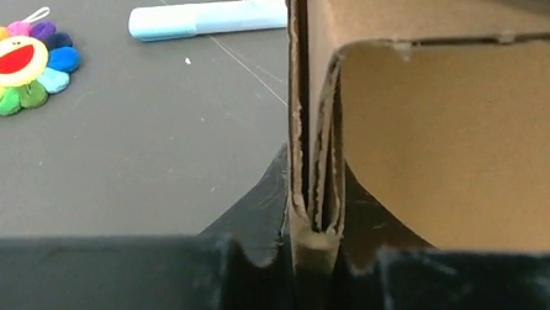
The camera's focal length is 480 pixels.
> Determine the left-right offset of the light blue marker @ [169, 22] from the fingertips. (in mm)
Best guess: 96 millimeters left.
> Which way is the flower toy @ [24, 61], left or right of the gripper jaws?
Left, judging by the image.
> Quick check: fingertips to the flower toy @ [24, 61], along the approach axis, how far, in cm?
Around 13.0 centimeters to go.
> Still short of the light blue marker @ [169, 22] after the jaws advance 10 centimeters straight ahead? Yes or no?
Yes
